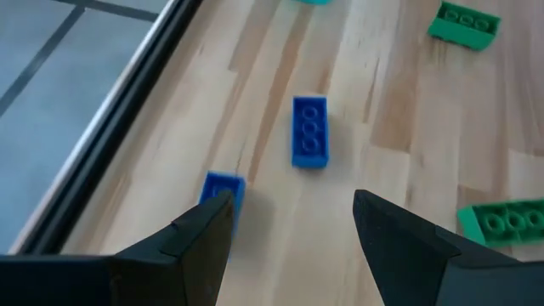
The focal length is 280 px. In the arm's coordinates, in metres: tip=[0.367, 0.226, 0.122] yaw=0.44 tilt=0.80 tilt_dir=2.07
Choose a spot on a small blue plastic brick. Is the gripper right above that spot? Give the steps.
Small blue plastic brick: pixel (310, 124)
Where the gripper would land: (296, 247)
Gap right in the image ≈ 0.017 m
Gap up in the image ≈ 0.104 m
Image right, in the arm's axes = (cos(yaw), sin(yaw)) = (cos(0.44), sin(0.44)) = (0.905, 0.426)
Image up, in the arm's axes = (-sin(yaw), cos(yaw)) = (-0.426, 0.905)
Move = gap right × image right + gap up × image up = 0.017 × (0.905, 0.426) + 0.104 × (-0.426, 0.905) = (-0.029, 0.101) m
Target = tip + move = (0.367, 0.226) + (-0.029, 0.101) = (0.338, 0.327) m
Length of the move = √((-0.029)² + 0.101²) = 0.105 m
Lined up (within 0.02 m)? 0.105 ≥ 0.02, so no
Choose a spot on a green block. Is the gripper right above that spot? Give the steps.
Green block: pixel (465, 26)
Where the gripper would land: (296, 247)
Gap right in the image ≈ 0.189 m
Gap up in the image ≈ 0.221 m
Image right, in the arm's axes = (cos(yaw), sin(yaw)) = (cos(0.44), sin(0.44)) = (0.905, 0.426)
Image up, in the arm's axes = (-sin(yaw), cos(yaw)) = (-0.426, 0.905)
Move = gap right × image right + gap up × image up = 0.189 × (0.905, 0.426) + 0.221 × (-0.426, 0.905) = (0.077, 0.281) m
Target = tip + move = (0.367, 0.226) + (0.077, 0.281) = (0.444, 0.507) m
Length of the move = √(0.077² + 0.281²) = 0.291 m
Lined up (within 0.02 m)? 0.291 ≥ 0.02, so no
